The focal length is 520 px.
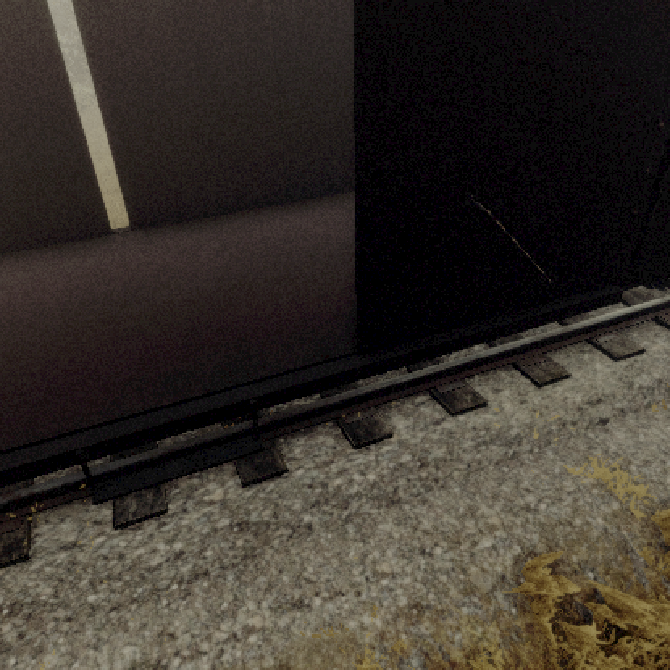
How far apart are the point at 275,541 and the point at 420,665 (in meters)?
1.33

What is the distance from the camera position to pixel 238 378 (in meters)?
3.58

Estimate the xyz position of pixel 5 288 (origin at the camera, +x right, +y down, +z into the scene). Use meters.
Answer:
(-3.15, -0.45, 4.82)

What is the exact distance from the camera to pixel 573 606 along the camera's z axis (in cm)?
385

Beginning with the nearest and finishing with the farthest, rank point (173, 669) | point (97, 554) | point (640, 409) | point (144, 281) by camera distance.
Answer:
point (173, 669), point (97, 554), point (144, 281), point (640, 409)

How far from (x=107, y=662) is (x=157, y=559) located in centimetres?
70

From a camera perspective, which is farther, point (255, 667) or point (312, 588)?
point (312, 588)

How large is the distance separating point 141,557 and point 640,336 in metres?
5.69

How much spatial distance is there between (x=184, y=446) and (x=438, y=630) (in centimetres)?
244

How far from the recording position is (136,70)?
17.0ft

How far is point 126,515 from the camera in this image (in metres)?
4.10

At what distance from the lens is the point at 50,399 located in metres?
3.44

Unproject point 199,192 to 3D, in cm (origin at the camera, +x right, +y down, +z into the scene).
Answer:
(-162, -168, 605)

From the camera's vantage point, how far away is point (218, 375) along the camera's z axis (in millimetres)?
3612

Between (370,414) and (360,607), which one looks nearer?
(360,607)

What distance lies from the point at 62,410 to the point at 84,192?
3.16 metres

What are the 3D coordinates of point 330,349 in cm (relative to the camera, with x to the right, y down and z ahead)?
(-5, 11, 383)

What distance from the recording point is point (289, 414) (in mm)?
4780

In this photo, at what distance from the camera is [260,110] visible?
5.86 m

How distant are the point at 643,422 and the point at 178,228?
5.31 m

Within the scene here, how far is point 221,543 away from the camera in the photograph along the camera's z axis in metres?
4.02

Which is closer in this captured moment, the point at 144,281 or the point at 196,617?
the point at 196,617

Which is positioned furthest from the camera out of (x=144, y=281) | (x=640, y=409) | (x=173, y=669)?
(x=640, y=409)
